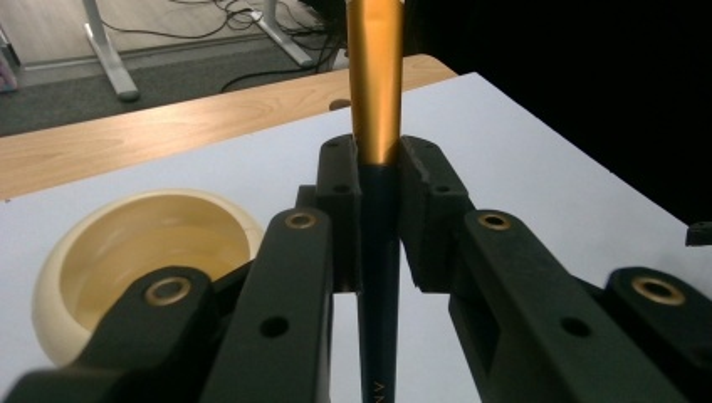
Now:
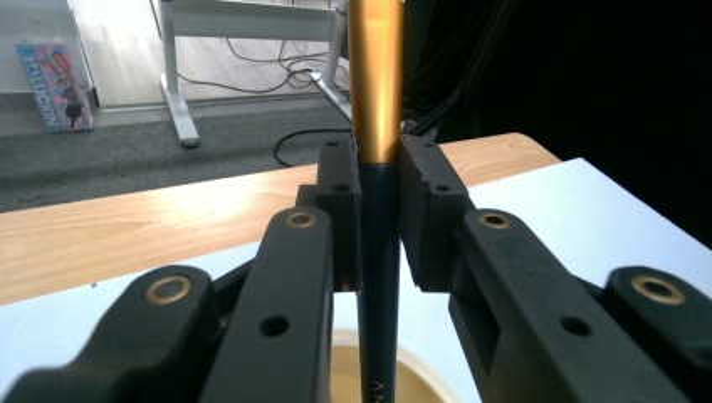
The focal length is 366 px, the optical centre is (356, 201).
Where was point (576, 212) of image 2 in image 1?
[458, 118]
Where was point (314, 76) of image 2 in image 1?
[255, 16]
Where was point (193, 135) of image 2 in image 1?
[131, 88]
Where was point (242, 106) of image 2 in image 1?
[180, 54]
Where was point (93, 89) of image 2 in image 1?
[8, 46]
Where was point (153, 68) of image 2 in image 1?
[75, 17]
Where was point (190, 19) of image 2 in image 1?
out of view
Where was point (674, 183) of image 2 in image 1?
[589, 95]
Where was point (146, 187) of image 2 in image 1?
hidden
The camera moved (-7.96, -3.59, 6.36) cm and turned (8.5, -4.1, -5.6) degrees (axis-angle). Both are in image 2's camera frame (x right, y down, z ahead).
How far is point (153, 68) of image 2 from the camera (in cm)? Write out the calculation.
Match in image 1: (75, 17)
Lens distortion: small
Corrected for the turn = (75, 17) rotated by (-8.5, 4.1, 5.6) degrees = (144, 65)
Disparity in x = 144 - 153 = -9 px, too small to triangulate
Estimated depth ~ 171.5 cm
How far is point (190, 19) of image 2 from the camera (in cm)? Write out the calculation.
Match in image 1: out of view, so can't triangulate
Estimated depth ~ 138.2 cm
